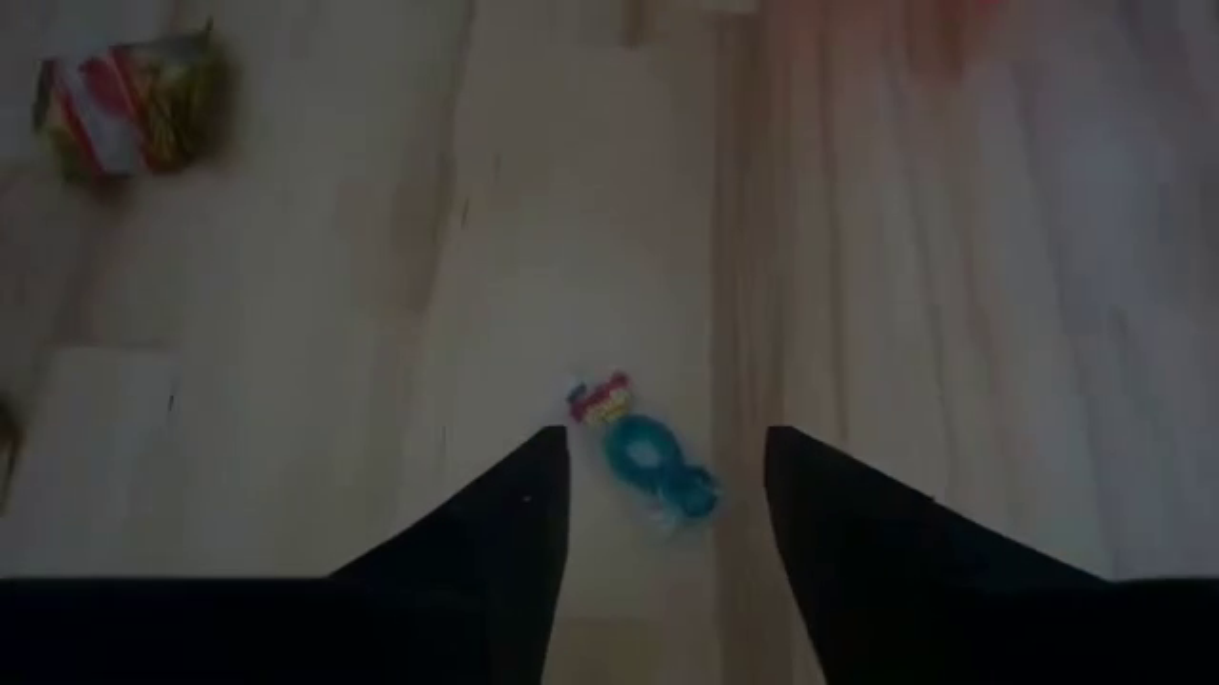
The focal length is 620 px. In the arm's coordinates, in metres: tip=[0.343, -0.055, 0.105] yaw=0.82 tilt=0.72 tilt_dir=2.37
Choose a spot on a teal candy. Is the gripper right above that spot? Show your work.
Teal candy: at (658, 469)
Spot straight below the gripper: (641, 512)
Gap right in the picture: about 0.005 m
Gap up in the picture: about 0.015 m
Picture right, in the arm's axes = (cos(yaw), sin(yaw)) = (cos(0.82), sin(0.82)) = (0.682, 0.731)
Picture up, in the arm's axes = (-sin(yaw), cos(yaw)) = (-0.731, 0.682)
Move = gap right * picture right + gap up * picture up = 0.005 * (0.682, 0.731) + 0.015 * (-0.731, 0.682) = (-0.008, 0.014) m
Target = tip + move = (0.343, -0.055) + (-0.008, 0.014) = (0.335, -0.041) m
Distance to move = sqrt((-0.008)^2 + 0.014^2) = 0.016 m
Lined up (within 0.02 m)? 0.016 < 0.02, so yes
